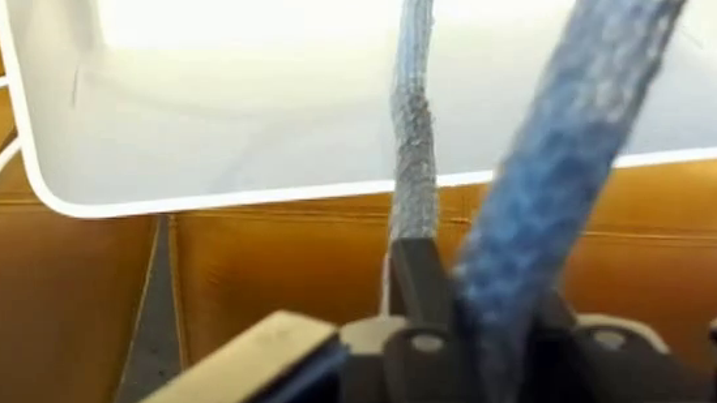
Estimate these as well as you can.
Which object lies further away from the lens, the spot at pixel (265,98) or the spot at pixel (180,254)? Answer: spot at pixel (180,254)
how far is it the spot at pixel (64,378) to the spot at pixel (180,254)
Measure in centimeters. Number only. Answer: 11.9
What's the camera depth reading for the spot at pixel (587,341) (centimeters)? Number only. Answer: 13.3
